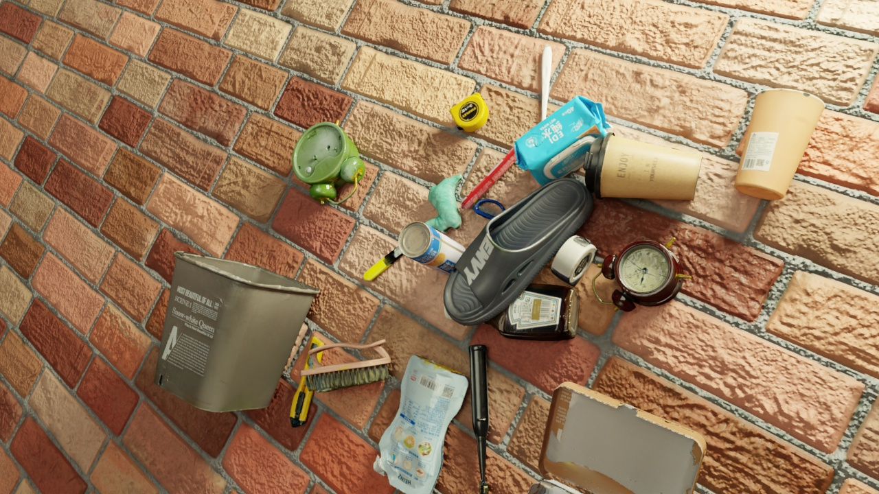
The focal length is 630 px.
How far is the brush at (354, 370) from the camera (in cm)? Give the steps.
Edge pixels: (301, 372), (390, 358)
True span across the view ≈ 14.2 cm
Span in pixels = sqrt((390 - 301)^2 + (372 - 358)^2) = 90 px
Depth = focal length * true span / span in pixels = 630 * 14.2 / 90 = 99.4 cm
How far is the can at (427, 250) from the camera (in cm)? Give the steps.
Edge pixels: (400, 231), (457, 261)
True span across the view ≈ 9.4 cm
Span in pixels = sqrt((457 - 400)^2 + (261 - 231)^2) = 64 px
Depth = focal length * true span / span in pixels = 630 * 9.4 / 64 = 92.5 cm
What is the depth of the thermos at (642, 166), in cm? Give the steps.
Edge pixels: (584, 161), (697, 183)
True span across the view ≈ 15.4 cm
Span in pixels = sqrt((697 - 584)^2 + (183 - 161)^2) = 115 px
Depth = focal length * true span / span in pixels = 630 * 15.4 / 115 = 84.4 cm
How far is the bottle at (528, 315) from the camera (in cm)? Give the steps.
Edge pixels: (487, 321), (576, 328)
True span across the view ≈ 12.8 cm
Span in pixels = sqrt((576 - 487)^2 + (328 - 321)^2) = 89 px
Depth = focal length * true span / span in pixels = 630 * 12.8 / 89 = 90.6 cm
